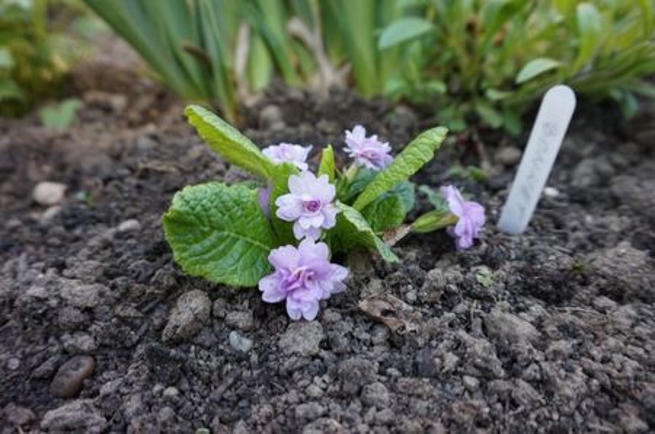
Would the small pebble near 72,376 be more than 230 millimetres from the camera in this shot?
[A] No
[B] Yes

B

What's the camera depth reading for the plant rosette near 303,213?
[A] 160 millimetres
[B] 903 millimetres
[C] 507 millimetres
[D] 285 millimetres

C

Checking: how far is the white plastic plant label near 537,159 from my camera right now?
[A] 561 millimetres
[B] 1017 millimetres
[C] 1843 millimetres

A

